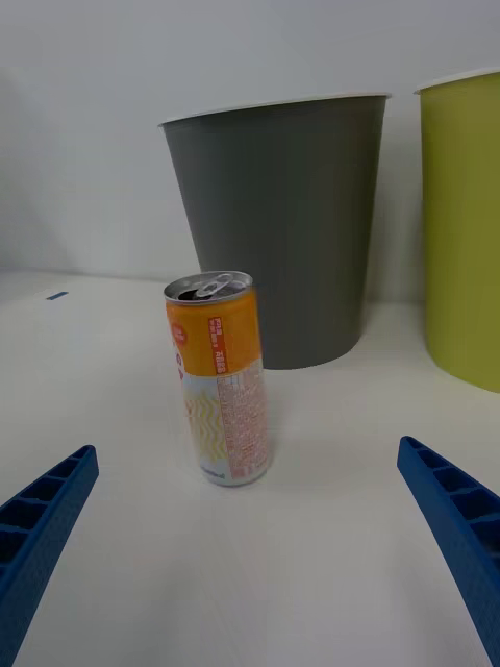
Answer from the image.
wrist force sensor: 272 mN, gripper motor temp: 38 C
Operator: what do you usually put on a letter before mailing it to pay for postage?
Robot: A stamp
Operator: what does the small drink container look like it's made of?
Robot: Thin metal, probably aluminum
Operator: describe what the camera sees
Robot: An opened orange and white drink can stands on a white surface in front of a dark gray bin, with a yellow-green bin at the right and blue gripper fingers on both sides.
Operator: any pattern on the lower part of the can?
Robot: Yes, there are yellow wavy lines on a pale background, next to a panel of small print.
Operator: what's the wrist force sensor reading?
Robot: The wrist force sensor reads 272 mN.
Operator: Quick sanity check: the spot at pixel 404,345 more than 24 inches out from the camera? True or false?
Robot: False
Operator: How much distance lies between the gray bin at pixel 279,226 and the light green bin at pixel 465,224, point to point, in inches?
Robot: About 5.4 inches
